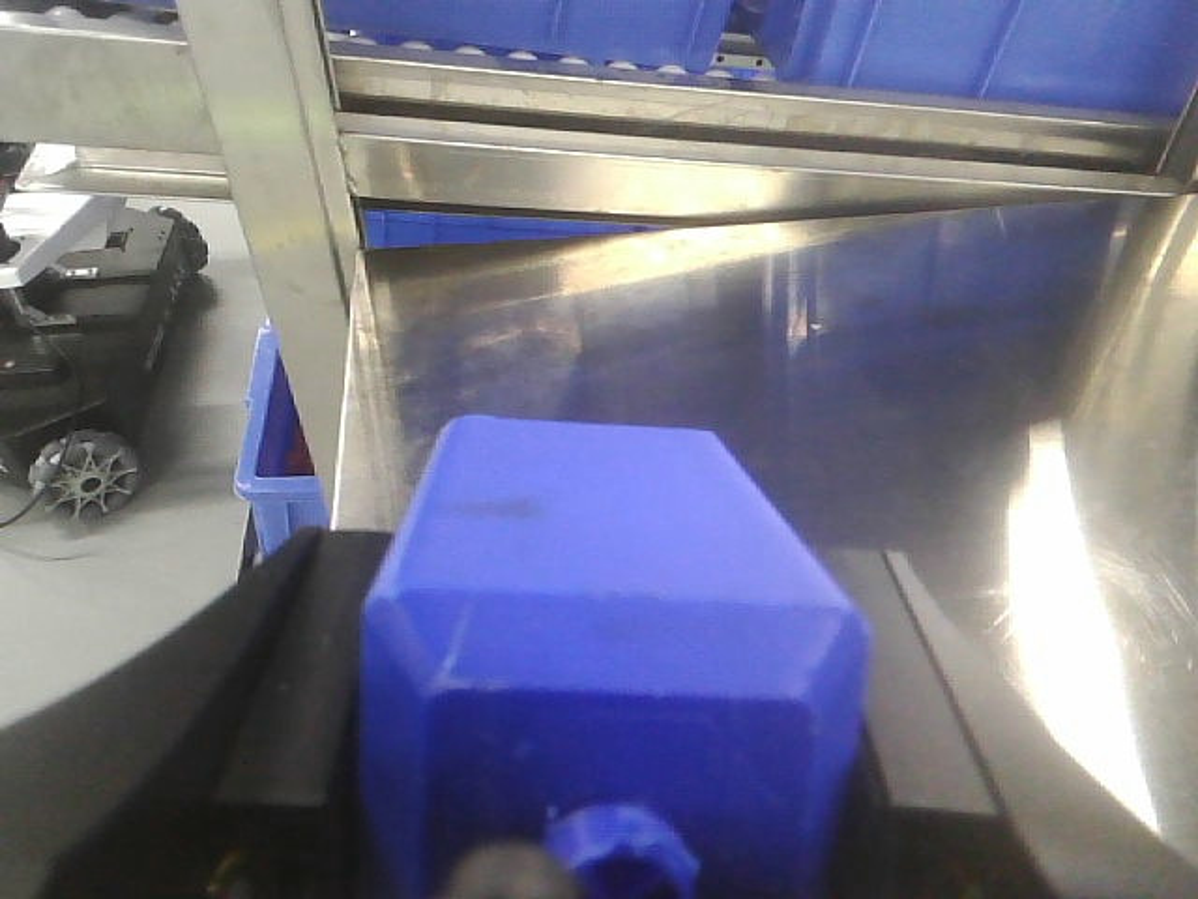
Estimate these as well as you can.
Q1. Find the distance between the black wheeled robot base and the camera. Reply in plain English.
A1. 57.3 inches, roughly.

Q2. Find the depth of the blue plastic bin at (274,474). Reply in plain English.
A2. I'd estimate 33.8 inches.

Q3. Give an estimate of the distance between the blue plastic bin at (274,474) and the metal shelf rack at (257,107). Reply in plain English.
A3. Close to 17.6 inches.

